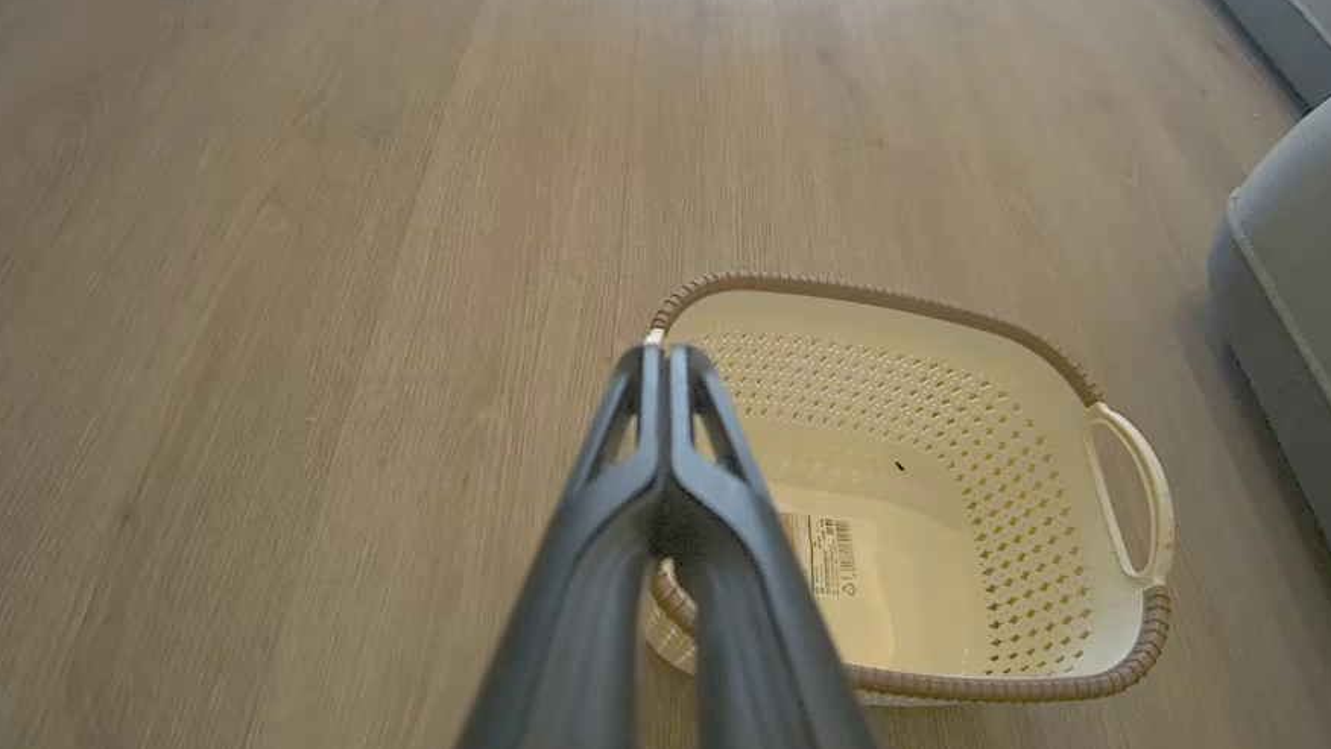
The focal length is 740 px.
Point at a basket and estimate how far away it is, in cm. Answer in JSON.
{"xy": [927, 420], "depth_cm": 56.4}
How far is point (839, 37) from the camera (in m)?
0.99
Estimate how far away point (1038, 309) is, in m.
0.75
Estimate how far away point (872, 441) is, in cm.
58.3
